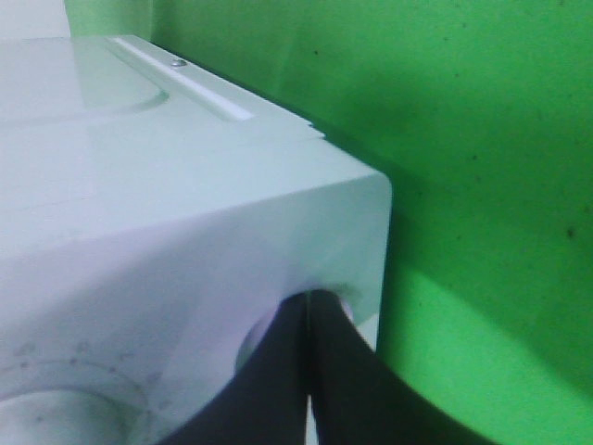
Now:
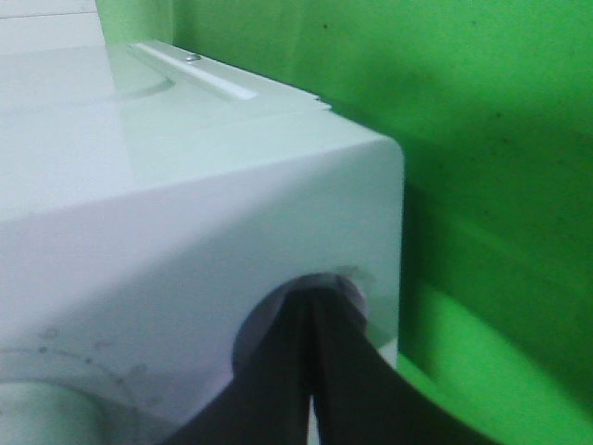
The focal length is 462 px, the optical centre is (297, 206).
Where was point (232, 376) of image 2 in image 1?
on the gripper
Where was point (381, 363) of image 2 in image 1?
on the gripper
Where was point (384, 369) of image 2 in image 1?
on the gripper
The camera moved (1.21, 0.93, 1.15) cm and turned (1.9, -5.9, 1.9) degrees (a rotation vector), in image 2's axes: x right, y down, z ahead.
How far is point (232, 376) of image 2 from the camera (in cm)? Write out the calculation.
Match in image 1: it moves with the camera, so can't triangulate
Estimated depth ≈ 7.6 cm
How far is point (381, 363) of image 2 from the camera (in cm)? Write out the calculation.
Match in image 1: it moves with the camera, so can't triangulate
Estimated depth ≈ 8.3 cm
